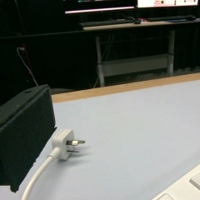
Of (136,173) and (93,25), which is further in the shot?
(93,25)

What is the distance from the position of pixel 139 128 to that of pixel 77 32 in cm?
100.3

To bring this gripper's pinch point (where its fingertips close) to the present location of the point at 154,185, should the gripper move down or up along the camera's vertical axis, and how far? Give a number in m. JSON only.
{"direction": "down", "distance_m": 0.102}

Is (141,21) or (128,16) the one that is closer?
(141,21)

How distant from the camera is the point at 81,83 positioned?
2054 millimetres

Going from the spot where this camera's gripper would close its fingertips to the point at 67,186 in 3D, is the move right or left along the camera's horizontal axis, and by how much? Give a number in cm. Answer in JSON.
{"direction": "left", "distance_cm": 6.5}

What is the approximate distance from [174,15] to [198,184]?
216.5 cm

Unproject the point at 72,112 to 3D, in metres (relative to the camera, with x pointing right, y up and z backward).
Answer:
(-0.059, -0.026, -0.406)

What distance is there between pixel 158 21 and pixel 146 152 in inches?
58.46

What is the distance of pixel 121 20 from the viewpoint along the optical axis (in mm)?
1667

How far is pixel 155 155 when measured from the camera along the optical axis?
0.255 metres

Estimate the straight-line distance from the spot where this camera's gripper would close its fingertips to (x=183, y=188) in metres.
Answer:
0.126

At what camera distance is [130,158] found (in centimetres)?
25.7

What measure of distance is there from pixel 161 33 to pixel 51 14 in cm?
118.6

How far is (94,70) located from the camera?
198.8cm

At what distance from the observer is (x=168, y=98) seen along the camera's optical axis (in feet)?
1.336

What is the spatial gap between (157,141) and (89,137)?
0.375 ft

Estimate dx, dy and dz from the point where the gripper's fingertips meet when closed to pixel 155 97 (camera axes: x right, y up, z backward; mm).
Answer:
(107, 9, -312)

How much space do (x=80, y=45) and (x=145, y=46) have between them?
73.9 centimetres

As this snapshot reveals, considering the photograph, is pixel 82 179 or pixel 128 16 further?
pixel 128 16

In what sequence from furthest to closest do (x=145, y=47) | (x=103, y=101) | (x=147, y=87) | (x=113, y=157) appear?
(x=145, y=47)
(x=147, y=87)
(x=103, y=101)
(x=113, y=157)

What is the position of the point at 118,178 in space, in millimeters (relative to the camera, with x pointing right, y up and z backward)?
(23, -101, -229)

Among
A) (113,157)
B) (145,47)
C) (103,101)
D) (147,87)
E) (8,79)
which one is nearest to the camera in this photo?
(113,157)

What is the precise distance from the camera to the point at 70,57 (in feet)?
6.358

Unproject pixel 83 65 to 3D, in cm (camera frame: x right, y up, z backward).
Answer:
(-16.6, 36.9, -197.2)

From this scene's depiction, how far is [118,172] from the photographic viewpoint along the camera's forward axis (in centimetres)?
23.7

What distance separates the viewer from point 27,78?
1990 mm
